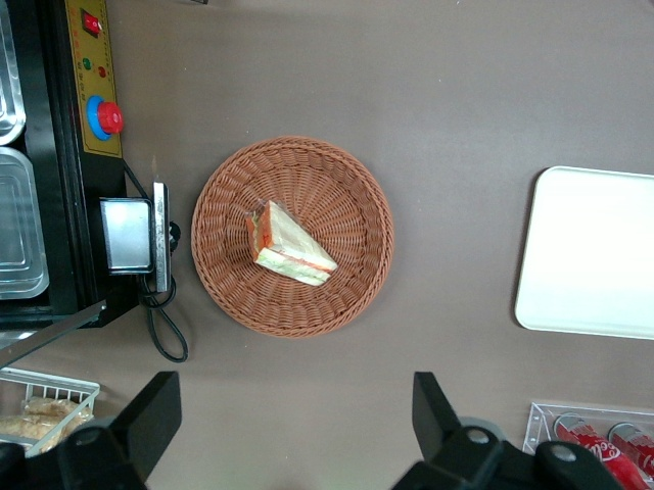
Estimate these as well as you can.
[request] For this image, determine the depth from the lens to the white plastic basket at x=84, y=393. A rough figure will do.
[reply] about 64 cm
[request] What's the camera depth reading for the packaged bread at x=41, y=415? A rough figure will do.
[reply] about 60 cm
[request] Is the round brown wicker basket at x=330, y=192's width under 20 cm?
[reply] no
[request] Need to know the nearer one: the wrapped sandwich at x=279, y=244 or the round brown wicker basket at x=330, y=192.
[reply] the wrapped sandwich
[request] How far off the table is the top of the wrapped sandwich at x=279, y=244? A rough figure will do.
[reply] about 13 cm
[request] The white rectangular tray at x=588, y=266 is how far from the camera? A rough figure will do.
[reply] about 64 cm
